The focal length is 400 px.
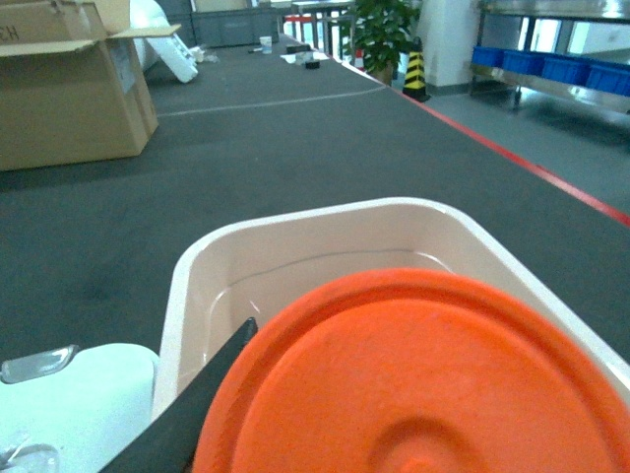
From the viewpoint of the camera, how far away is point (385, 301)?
0.071 meters

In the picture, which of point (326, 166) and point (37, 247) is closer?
point (37, 247)

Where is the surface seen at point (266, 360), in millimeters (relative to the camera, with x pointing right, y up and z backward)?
(-11, -22, -76)

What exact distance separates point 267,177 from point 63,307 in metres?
0.430

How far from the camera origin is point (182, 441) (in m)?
0.068

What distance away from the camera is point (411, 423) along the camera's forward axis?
0.238ft

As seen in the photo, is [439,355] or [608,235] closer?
[439,355]

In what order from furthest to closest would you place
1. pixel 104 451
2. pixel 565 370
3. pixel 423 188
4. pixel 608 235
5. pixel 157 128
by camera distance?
pixel 157 128, pixel 423 188, pixel 608 235, pixel 104 451, pixel 565 370

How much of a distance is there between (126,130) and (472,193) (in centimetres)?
75.4

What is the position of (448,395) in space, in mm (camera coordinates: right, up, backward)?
(24, -28, -73)

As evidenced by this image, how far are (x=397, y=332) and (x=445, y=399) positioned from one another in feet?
0.052

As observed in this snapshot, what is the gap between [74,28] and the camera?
811 mm

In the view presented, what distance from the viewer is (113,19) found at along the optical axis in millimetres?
998

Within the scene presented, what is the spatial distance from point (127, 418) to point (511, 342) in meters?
0.362

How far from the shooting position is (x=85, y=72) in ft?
2.663

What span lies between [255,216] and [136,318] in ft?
0.868

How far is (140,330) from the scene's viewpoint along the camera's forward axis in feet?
1.481

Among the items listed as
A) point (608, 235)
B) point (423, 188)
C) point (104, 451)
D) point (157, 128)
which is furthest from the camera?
point (157, 128)

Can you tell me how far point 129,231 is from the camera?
0.648 m

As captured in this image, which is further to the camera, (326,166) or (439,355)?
(326,166)

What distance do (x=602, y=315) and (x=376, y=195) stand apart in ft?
1.262

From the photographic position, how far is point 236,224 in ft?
1.066

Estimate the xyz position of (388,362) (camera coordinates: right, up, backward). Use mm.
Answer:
(13, -22, -75)
